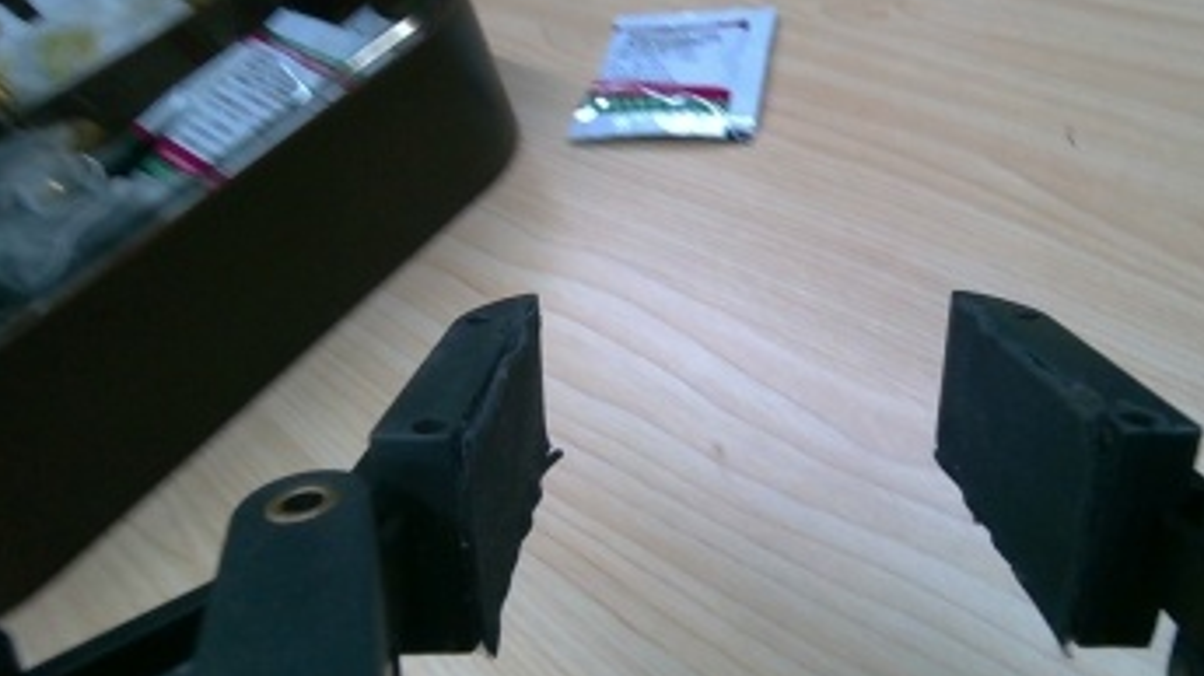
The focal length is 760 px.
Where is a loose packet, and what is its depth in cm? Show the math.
Position in the image: (677, 71)
Opposite edges: (600, 75), (768, 75)
Apparent size = 768 - 600 = 168 px
Actual size: about 6.6 cm
Distance from the camera = focal length * actual size / apparent size = 760 * 6.6 / 168 = 29.9 cm
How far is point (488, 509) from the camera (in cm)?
7.4
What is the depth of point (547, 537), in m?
0.190
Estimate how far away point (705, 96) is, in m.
0.284
